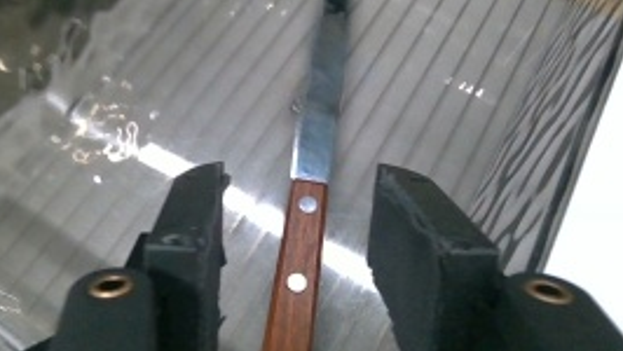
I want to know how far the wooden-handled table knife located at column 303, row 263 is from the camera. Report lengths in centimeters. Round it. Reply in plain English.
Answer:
It's 17 cm away.
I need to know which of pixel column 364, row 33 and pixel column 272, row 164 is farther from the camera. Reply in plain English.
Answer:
The farther one is pixel column 364, row 33.
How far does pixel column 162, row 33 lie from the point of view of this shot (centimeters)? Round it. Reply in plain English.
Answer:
About 21 cm from the camera.
